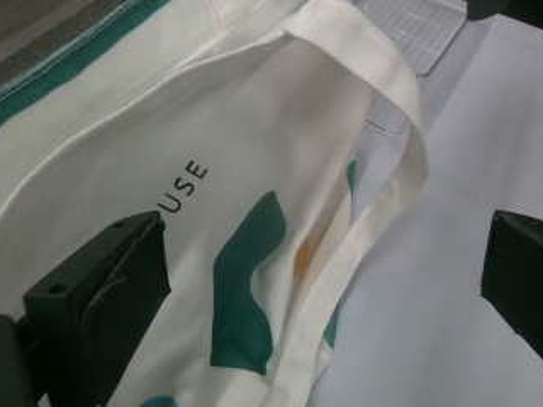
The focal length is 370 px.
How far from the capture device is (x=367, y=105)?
28.7 cm

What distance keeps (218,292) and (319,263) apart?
0.293ft

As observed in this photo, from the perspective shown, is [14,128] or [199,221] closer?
[14,128]

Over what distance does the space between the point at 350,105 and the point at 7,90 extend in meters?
0.225

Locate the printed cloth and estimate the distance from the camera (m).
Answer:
[250,195], 0.216 m

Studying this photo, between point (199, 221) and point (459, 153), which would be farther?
point (459, 153)

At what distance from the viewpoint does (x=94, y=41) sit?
12.9cm

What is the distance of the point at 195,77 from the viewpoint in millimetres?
161

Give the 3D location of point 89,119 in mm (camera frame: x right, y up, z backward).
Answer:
(-62, 29, -128)

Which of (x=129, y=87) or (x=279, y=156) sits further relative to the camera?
(x=279, y=156)

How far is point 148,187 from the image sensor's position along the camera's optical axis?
15.6 cm

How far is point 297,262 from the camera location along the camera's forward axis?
25.9 cm

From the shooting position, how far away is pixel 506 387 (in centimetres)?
24.9

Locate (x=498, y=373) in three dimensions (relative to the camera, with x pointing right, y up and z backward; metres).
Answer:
(0.161, -0.121, -0.253)

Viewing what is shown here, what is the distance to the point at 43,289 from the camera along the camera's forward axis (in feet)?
0.205

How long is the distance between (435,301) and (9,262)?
271mm

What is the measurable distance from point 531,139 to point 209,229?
35.4 cm

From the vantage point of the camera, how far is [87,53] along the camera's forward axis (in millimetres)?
127
